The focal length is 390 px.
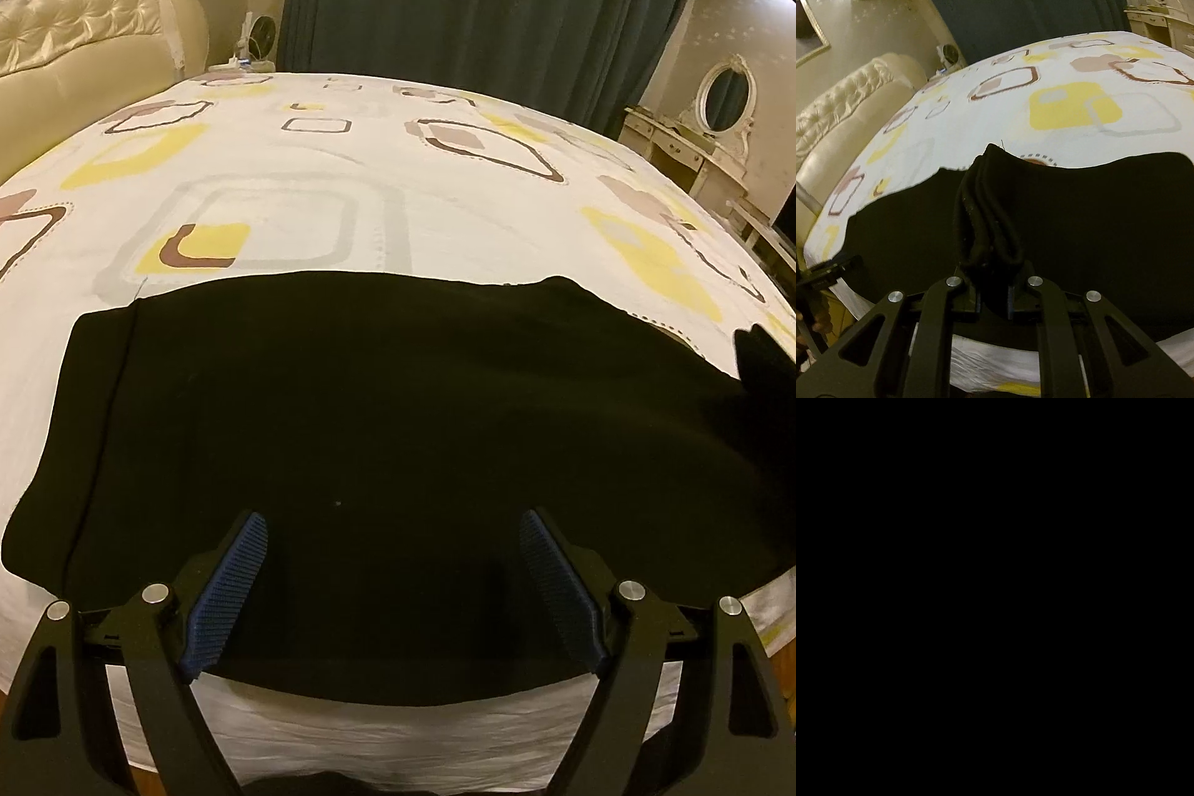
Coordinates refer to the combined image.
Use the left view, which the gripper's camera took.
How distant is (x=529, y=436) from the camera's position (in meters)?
0.167

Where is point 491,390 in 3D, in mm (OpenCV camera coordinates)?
(45, -4, 179)

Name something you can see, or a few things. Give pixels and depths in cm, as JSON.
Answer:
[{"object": "bed", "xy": [327, 181], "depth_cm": 35.2}]

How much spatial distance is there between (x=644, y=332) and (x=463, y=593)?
237 mm

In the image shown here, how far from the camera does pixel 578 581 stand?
0.078 metres

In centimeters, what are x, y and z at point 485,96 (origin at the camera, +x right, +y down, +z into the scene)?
(35.7, -122.5, 116.5)

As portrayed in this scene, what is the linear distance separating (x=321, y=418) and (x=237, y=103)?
872mm

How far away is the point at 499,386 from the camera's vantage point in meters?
0.182

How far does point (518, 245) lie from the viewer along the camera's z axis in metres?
0.324

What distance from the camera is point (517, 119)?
2.881ft

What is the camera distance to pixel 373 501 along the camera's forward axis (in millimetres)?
142

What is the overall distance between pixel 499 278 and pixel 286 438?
0.214m

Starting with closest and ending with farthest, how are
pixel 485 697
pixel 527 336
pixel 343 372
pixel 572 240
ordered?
pixel 485 697
pixel 343 372
pixel 527 336
pixel 572 240

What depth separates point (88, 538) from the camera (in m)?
0.107

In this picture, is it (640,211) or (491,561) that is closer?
(491,561)

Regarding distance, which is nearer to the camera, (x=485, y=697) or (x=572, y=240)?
(x=485, y=697)

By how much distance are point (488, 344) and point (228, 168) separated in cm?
38.3

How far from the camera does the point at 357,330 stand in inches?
7.35
